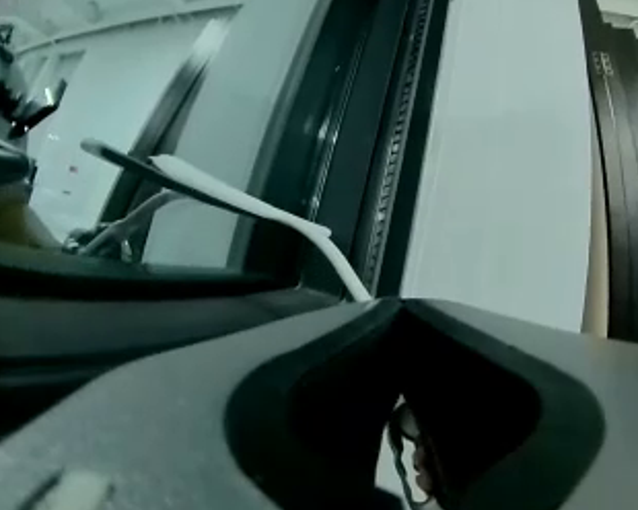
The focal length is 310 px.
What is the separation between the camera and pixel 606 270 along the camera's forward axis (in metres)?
0.353

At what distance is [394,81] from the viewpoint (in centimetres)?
35.3

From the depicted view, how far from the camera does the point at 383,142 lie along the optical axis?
358 mm

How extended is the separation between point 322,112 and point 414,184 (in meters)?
0.160

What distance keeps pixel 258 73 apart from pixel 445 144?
333 mm

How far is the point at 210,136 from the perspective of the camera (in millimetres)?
523

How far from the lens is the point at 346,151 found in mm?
373

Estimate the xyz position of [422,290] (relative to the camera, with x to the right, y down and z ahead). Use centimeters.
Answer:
(12.2, 4.7, 37.1)

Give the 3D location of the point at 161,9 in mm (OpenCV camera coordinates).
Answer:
(-1589, -2057, 2213)

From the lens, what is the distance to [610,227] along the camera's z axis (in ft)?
1.132

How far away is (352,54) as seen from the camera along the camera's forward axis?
1.229 feet

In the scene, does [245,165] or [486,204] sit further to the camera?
[245,165]

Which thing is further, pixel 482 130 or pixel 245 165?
pixel 245 165

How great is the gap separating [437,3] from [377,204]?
34.2 centimetres

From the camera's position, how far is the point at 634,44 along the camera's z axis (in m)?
0.357

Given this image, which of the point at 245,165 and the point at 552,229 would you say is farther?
the point at 245,165

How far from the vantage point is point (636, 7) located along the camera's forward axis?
78.1 cm

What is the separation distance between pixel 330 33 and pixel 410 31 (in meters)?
0.127

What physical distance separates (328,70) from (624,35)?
2.339 feet

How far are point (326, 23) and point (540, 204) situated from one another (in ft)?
1.377

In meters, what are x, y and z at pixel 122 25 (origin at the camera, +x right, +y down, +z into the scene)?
(-2.274, -2.196, 2.600)
